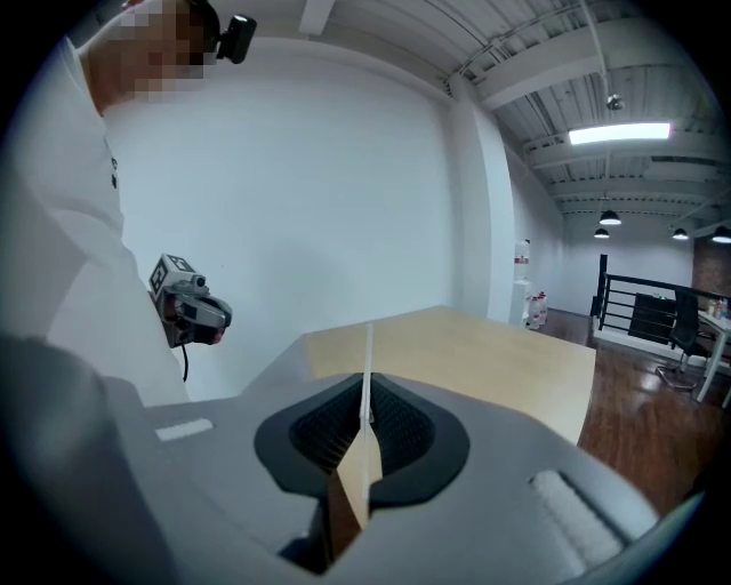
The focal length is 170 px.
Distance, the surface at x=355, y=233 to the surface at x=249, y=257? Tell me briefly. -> Around 575 mm, point to point.
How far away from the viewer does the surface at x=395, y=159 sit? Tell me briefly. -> 976 mm.
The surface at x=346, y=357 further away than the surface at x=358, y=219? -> No
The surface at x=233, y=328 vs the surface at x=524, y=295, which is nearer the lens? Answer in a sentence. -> The surface at x=233, y=328 is closer to the camera.
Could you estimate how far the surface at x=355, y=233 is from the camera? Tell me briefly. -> About 946 mm from the camera.
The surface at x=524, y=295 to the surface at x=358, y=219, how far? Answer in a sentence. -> I get 1910 mm.
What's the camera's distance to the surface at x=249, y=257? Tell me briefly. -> About 751 mm from the camera.
